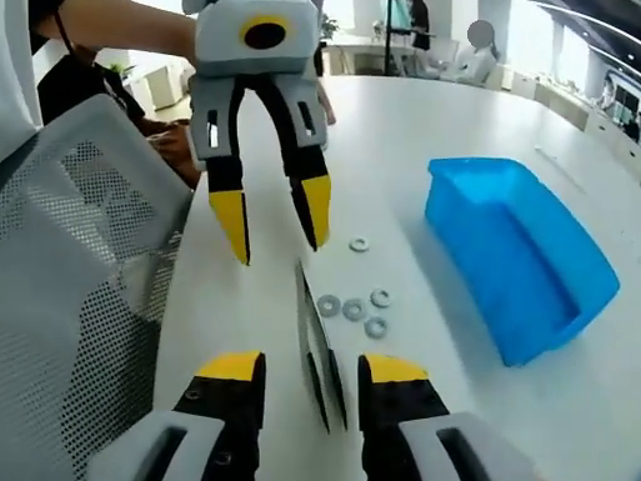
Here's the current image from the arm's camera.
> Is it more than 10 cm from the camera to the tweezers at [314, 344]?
yes
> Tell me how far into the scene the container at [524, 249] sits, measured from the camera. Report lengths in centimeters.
19.2 cm
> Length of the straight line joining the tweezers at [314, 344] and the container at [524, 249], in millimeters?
204 mm
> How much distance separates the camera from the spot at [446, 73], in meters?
1.759 m
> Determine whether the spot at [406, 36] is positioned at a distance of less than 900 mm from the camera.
no
